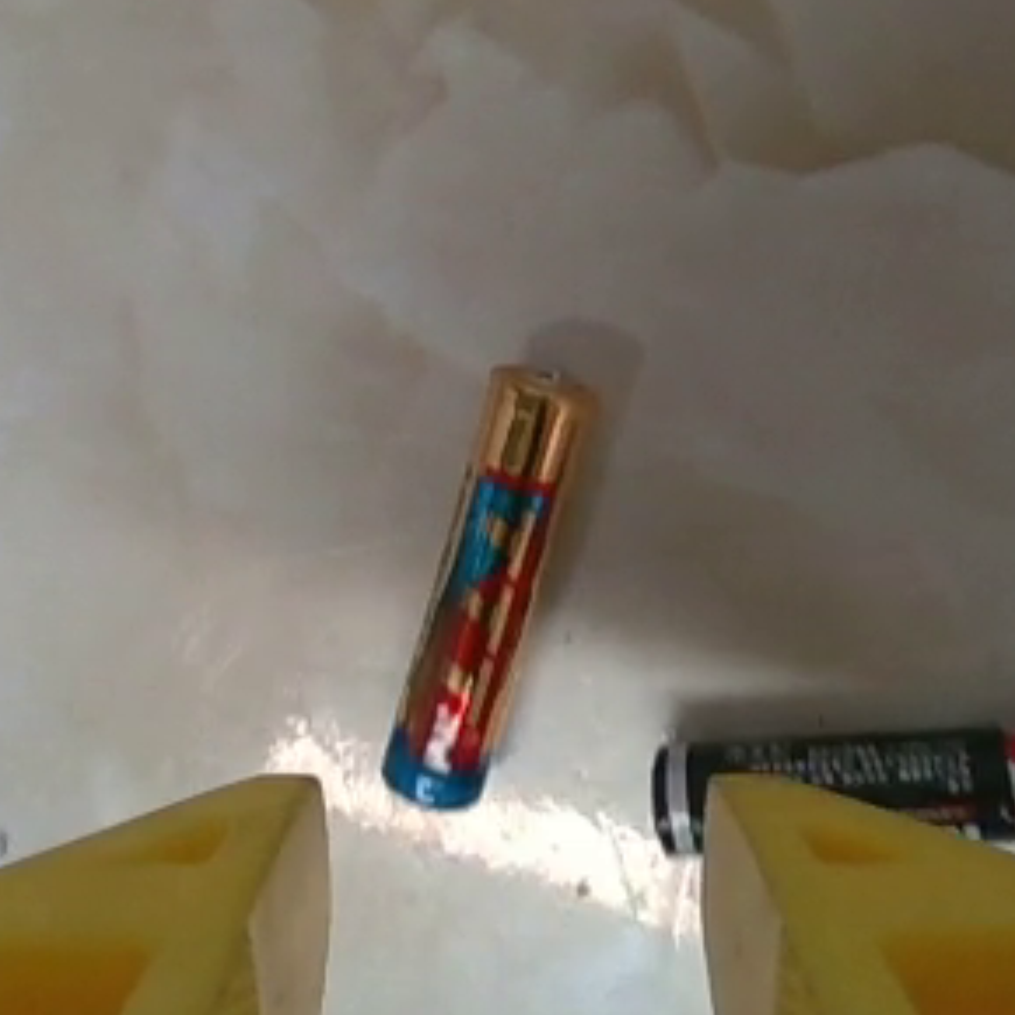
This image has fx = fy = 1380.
Suppose the picture is reflected across a vertical line. Would the dark battery near [904, 785] then sit to the right or left of the red-gold battery near [488, 582]?
a) right
b) left
Answer:
b
Suppose a fan blew on the dark battery near [904, 785] from the side that faces the centre of the picture. Which way would it get pushed, right or left?
a) left
b) right
Answer:
b
